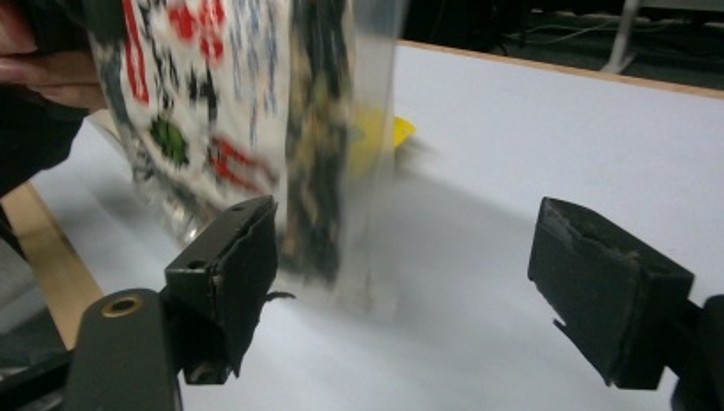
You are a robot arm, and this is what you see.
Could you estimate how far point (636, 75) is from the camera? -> 150.0 centimetres.
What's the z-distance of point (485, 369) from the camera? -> 22.6 centimetres.
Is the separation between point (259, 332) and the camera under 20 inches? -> Yes.
